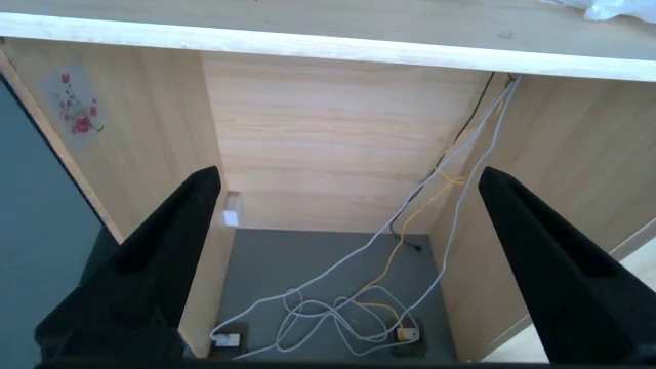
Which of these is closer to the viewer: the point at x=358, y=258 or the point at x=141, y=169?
Looks like the point at x=141, y=169.
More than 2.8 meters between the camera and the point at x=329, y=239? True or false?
False.
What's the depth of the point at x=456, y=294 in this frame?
Maybe 1.082 meters.
